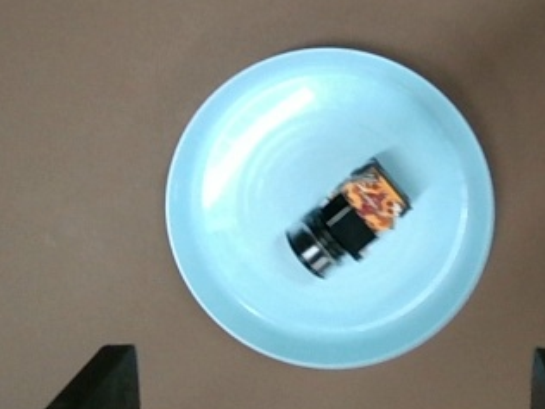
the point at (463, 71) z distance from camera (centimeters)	36.6
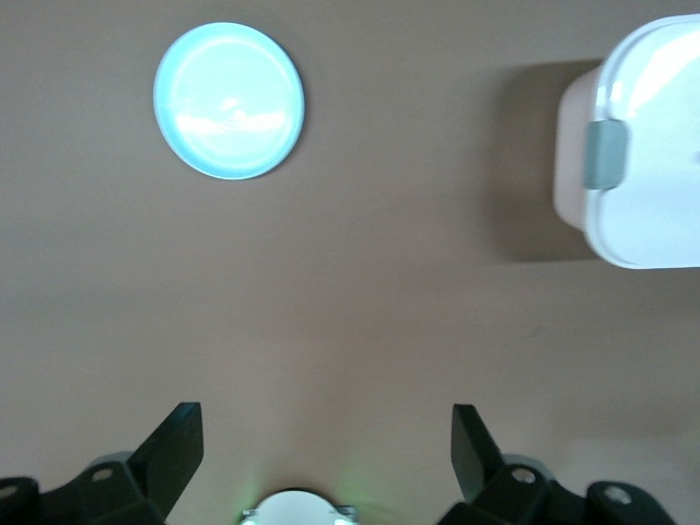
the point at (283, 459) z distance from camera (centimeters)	68.9
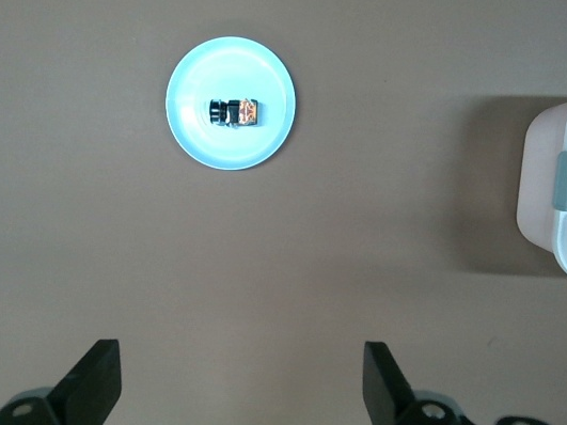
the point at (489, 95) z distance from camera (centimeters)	58.9
